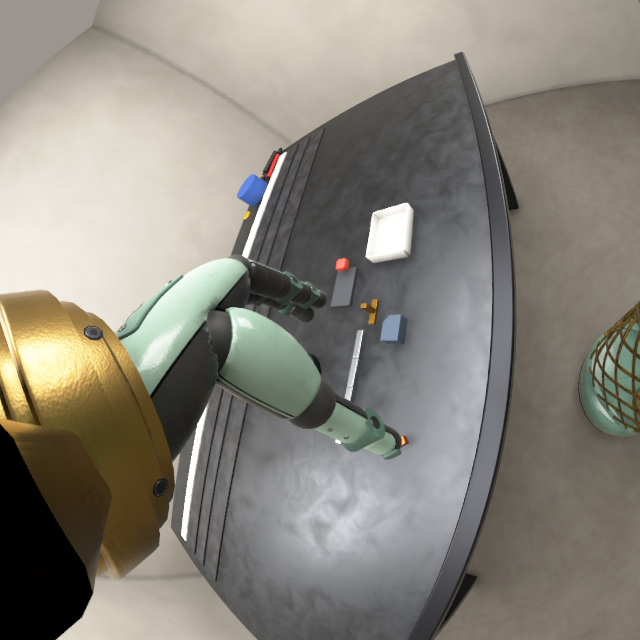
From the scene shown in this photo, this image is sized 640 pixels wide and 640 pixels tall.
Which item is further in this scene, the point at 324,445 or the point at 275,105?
the point at 275,105

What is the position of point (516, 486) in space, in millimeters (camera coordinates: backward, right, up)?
(-851, 797, -675)

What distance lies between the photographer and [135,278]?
1.523 m

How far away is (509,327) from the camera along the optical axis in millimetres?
384

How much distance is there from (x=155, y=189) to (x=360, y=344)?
1795 millimetres

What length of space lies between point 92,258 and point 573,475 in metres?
2.589

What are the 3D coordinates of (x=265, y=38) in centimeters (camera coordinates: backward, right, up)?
(-132.7, -38.2, 197.3)

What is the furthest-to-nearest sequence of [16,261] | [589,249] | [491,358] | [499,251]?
[16,261]
[589,249]
[499,251]
[491,358]

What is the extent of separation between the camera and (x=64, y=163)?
1112 mm

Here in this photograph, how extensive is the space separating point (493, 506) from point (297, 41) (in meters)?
2.872

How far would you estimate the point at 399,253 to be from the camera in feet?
1.922

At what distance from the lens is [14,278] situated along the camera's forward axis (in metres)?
0.961

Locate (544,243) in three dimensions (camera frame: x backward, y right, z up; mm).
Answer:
(-1062, 1070, 365)

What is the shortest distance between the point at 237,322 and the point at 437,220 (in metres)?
0.600

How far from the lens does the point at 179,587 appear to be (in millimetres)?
1320

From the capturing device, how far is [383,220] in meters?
0.674

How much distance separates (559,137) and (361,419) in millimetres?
2017

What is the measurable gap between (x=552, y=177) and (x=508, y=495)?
1569 millimetres

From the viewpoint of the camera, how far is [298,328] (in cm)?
77.6

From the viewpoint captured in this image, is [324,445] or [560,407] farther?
[560,407]

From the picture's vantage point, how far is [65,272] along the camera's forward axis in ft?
3.942

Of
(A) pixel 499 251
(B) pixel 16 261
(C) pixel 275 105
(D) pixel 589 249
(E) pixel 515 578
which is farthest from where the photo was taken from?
(C) pixel 275 105
